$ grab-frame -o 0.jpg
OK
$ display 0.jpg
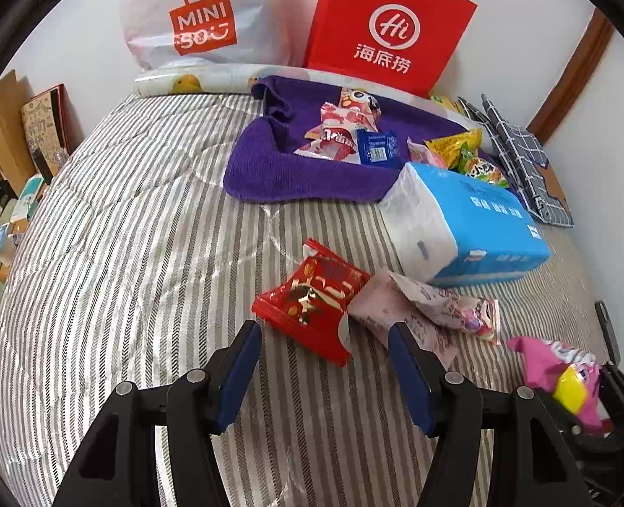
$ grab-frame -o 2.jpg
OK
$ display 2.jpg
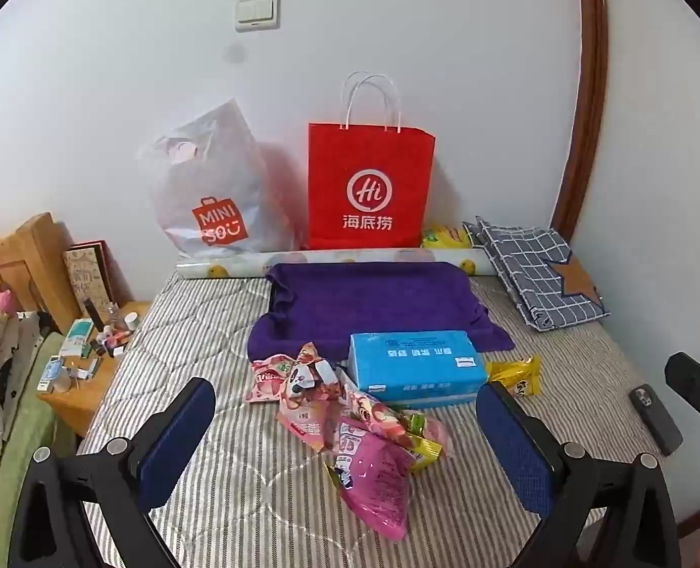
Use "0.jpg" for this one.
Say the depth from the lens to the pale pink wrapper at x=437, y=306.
about 13.5 cm
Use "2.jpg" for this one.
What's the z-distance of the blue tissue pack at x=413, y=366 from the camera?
about 33.4 cm
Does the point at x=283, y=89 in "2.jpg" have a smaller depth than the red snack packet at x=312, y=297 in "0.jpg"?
no
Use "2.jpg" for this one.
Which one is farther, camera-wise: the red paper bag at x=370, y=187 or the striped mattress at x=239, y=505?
the red paper bag
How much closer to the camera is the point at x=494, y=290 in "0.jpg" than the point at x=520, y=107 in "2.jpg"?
37.1 cm
